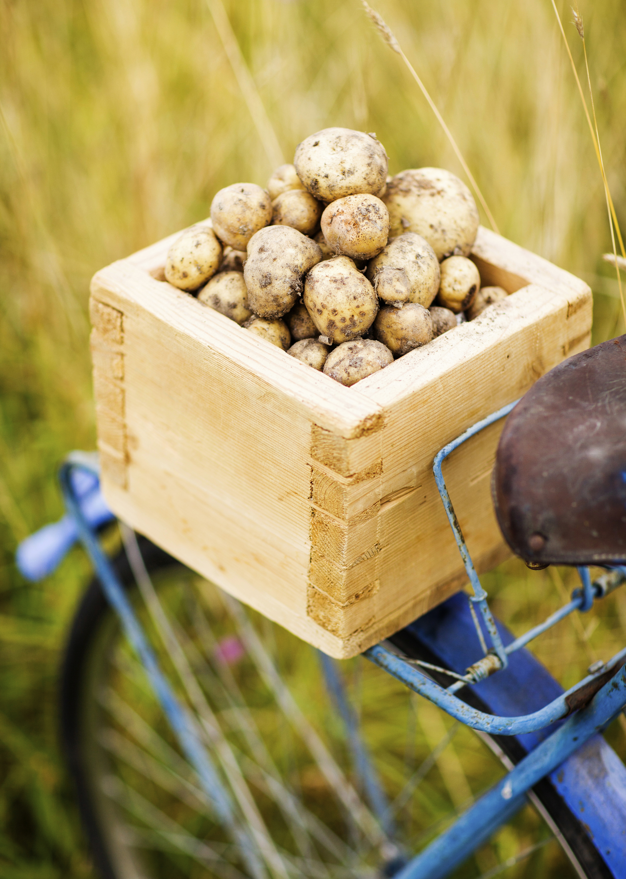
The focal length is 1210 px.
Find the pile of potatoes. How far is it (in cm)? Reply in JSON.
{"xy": [339, 255], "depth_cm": 75.3}
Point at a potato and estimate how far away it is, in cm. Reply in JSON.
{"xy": [433, 209], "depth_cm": 79.4}
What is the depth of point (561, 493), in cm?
63.3
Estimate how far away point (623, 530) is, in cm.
62.8
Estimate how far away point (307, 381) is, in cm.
70.0
